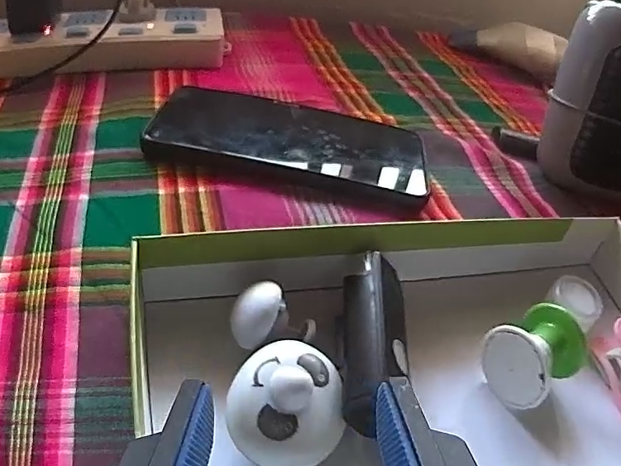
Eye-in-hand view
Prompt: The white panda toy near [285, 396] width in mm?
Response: 40 mm

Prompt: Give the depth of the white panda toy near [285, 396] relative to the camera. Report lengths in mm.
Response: 153 mm

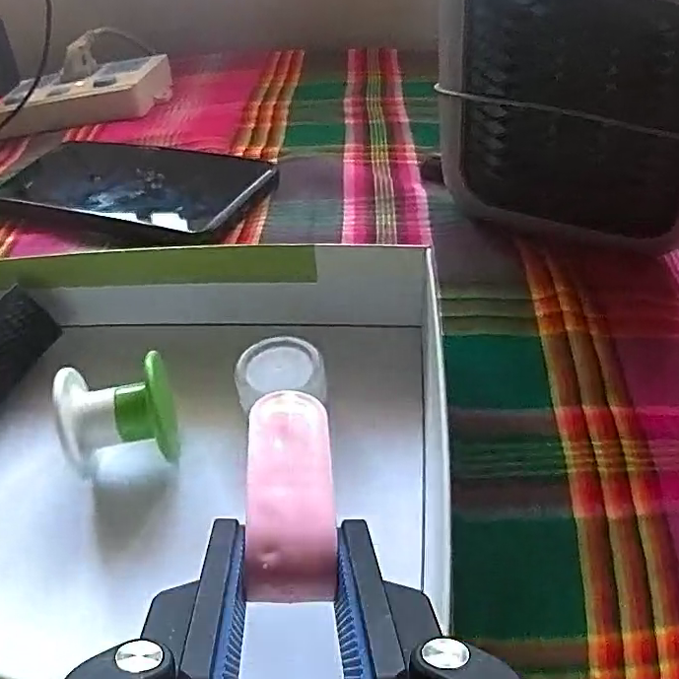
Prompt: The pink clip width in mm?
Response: 17 mm

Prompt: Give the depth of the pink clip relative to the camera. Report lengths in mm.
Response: 110 mm

